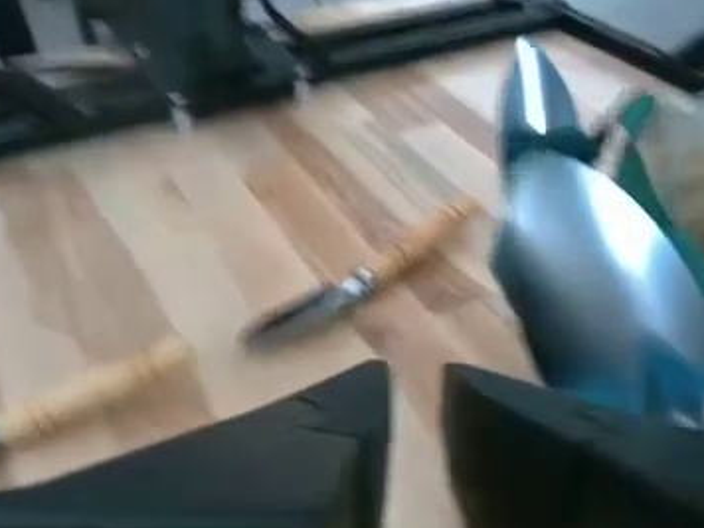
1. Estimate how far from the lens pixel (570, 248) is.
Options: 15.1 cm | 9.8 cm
15.1 cm
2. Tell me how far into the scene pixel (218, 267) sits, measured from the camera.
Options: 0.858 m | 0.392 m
0.392 m
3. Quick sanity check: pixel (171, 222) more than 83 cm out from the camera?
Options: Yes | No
No
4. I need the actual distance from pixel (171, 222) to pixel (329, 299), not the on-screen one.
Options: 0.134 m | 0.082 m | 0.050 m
0.134 m
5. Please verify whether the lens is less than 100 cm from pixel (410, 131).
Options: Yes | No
Yes
